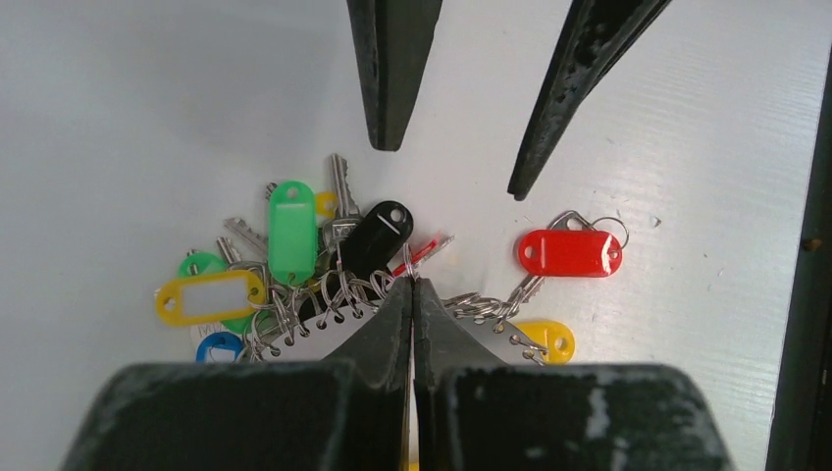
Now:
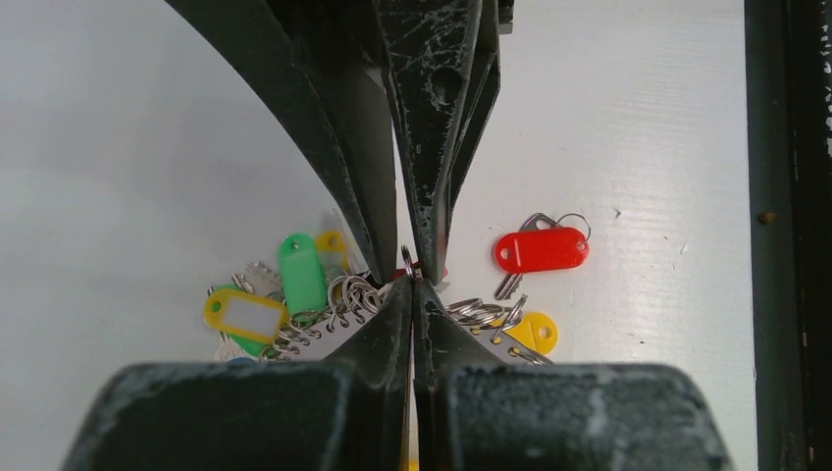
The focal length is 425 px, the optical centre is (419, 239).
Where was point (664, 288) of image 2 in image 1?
[695, 311]
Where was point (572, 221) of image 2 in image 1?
[608, 225]
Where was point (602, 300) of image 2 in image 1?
[627, 316]
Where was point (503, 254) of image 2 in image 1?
[527, 252]
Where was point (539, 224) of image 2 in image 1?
[570, 223]
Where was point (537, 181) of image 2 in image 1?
[574, 173]
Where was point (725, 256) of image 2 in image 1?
[764, 283]
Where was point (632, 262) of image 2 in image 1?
[665, 278]
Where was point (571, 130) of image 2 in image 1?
[620, 119]
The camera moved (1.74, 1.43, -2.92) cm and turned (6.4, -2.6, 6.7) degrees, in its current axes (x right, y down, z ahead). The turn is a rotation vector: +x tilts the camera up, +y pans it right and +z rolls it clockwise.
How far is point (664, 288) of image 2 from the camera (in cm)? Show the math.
Match in image 1: (695, 311)
Lens distortion: small
Without the rotation = (695, 311) rotated by (-6.4, 2.6, -6.7) degrees = (740, 328)
Parallax in x = 740 − 664 = 76 px
Pixels from centre = 740 − 419 = 321 px
Depth = (focal length × move right − pixels from centre × move ahead) ÷ parallax = (425 × 1.74 − 321 × (-2.92)) ÷ 76 = (739.5 − (-937.32)) ÷ 76 = 1676.82 ÷ 76 = 22.1 cm
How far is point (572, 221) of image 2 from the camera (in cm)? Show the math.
Match in image 1: (608, 225)
Lens distortion: small
Without the rotation = (608, 225) rotated by (-6.4, 2.6, -6.7) degrees = (631, 249)
Parallax in x = 631 − 572 = 59 px
Pixels from centre = 631 − 419 = 212 px
Depth = (focal length × move right − pixels from centre × move ahead) ÷ parallax = (425 × 1.74 − 212 × (-2.92)) ÷ 59 = (739.5 − (-619.04)) ÷ 59 = 1358.54 ÷ 59 = 23.0 cm
